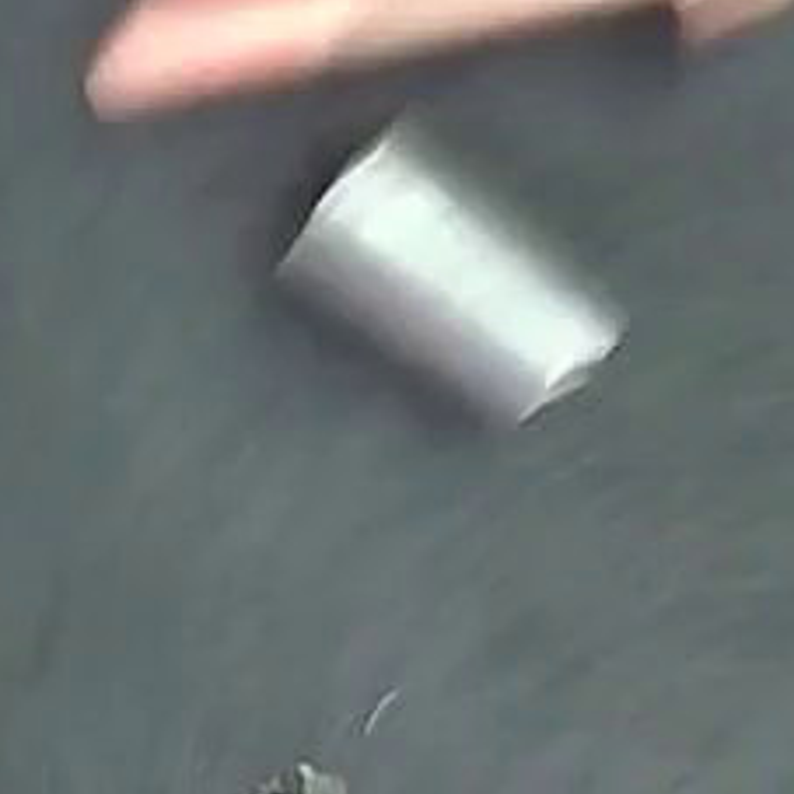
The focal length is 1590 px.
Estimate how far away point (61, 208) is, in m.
0.193
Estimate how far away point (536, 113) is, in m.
0.185
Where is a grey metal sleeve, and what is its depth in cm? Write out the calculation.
Location: (410, 250)
Edge pixels: (331, 190), (566, 393)
Span in pixels = sqrt((566 - 331)**2 + (393 - 190)**2) = 311 px
Real span ~ 3.9 cm
Distance from the camera = focal length * real span / span in pixels = 1590 * 3.9 / 311 = 19.9 cm
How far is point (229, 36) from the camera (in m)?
0.180
